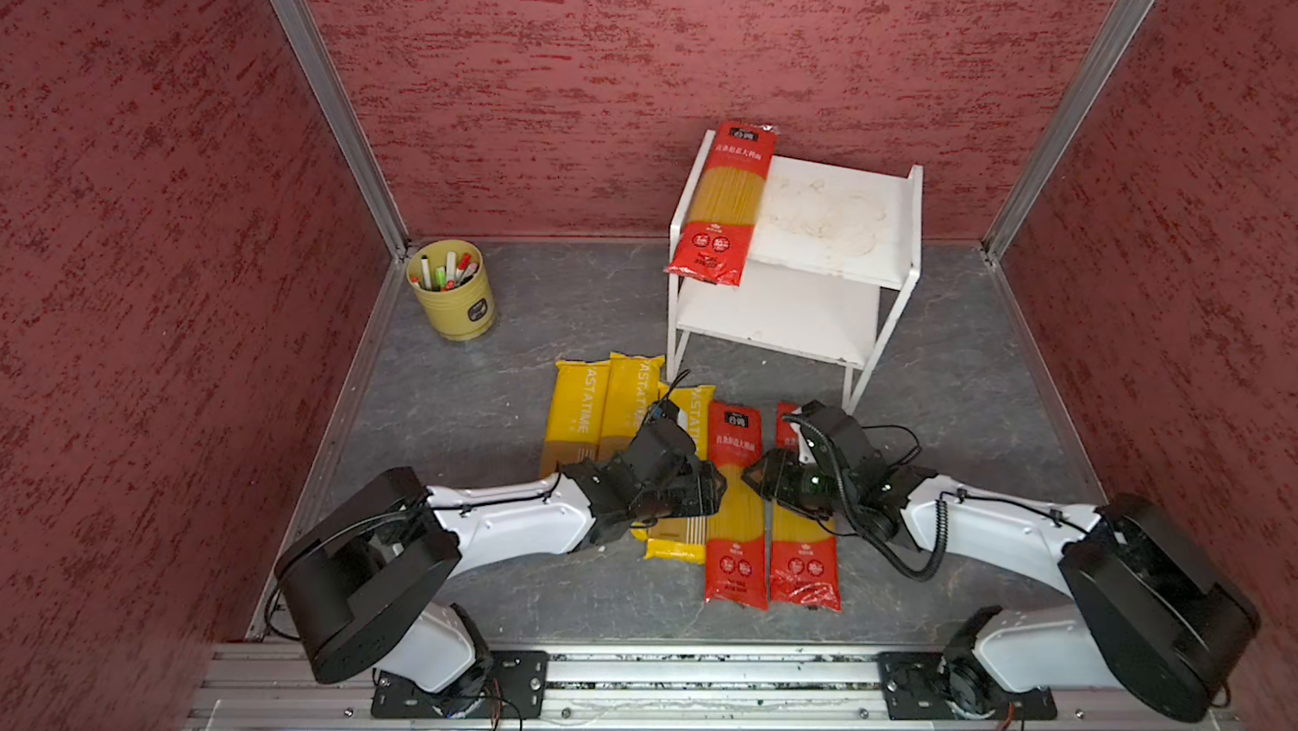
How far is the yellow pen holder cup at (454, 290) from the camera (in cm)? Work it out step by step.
Real size: about 12.1 cm
Edges: (422, 306), (487, 274)
Size in pixels = sqrt((487 - 422)^2 + (306 - 274)^2) = 72 px
Focal length: about 620 px
Depth = focal length * real size / size in pixels = 620 * 12.1 / 72 = 104.2 cm
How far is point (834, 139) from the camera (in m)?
1.082
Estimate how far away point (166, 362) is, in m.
0.693
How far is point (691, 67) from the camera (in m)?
0.967
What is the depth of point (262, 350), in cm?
85.8
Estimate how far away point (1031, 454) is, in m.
0.957
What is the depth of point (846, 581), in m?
0.836
